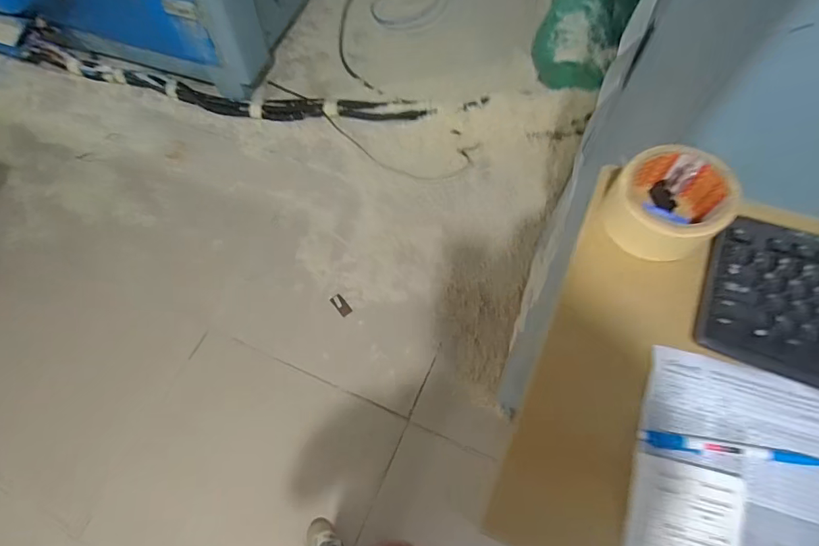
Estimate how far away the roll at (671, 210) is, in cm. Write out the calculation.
Opposite edges: (603, 203), (741, 202)
Physical size ≈ 13.2 cm
Apparent size = √((741 - 603)² + (203 - 202)²) = 138 px
Focal length ≈ 460 px
Depth = focal length · physical size / apparent size = 460 · 13.2 / 138 = 44.0 cm
